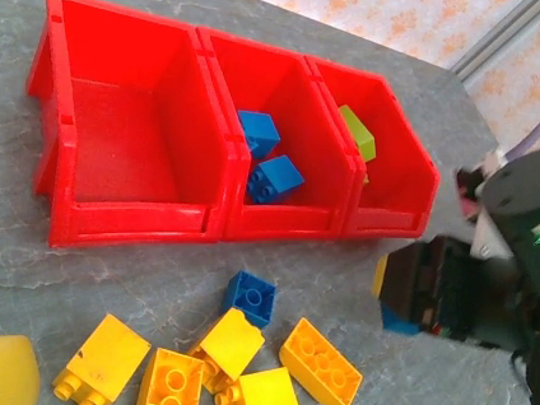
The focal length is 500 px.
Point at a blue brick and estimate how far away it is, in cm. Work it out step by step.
Pixel: (248, 293)
Edges: (226, 289), (272, 307)
Size in the image = √((272 − 226)² + (307 − 289)²) = 49 px
Real size ≈ 3.7 cm
Distance from the camera = focal length × real size ÷ size in the image = 500 × 3.7 ÷ 49 = 37.8 cm
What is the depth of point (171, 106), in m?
0.427
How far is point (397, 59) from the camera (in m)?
0.835
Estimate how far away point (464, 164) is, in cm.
73.4
